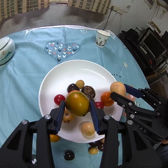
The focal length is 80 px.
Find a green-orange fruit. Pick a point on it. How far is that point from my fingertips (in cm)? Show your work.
Where the fingertips would meet: pixel (76, 102), depth ≈ 13.1 cm
Green-orange fruit: pixel (77, 104), depth ≈ 10.8 cm
Ahead = object depth - fingertip depth = 10.8 - 13.1 = -2.3 cm
Right of the fingertips ≈ 0.0 cm
Down from the fingertips ≈ -0.3 cm
Total distance = √(ahead² + right² + down²) = √((-2.3)² + 0.0² + (-0.3)²) = 2.3 cm
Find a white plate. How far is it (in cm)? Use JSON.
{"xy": [77, 70], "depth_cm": 26.9}
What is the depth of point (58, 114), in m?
0.085
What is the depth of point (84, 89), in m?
0.226
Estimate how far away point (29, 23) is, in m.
0.617
